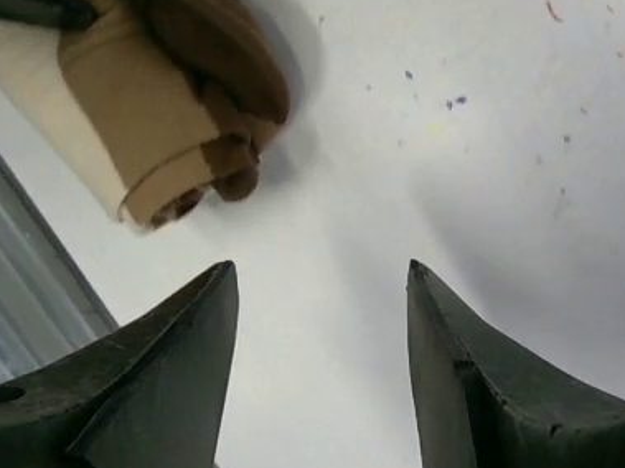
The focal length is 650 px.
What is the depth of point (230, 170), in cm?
19.0
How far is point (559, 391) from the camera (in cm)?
7.8
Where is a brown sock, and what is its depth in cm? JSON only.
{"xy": [162, 102], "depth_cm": 18.4}
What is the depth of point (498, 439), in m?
0.062
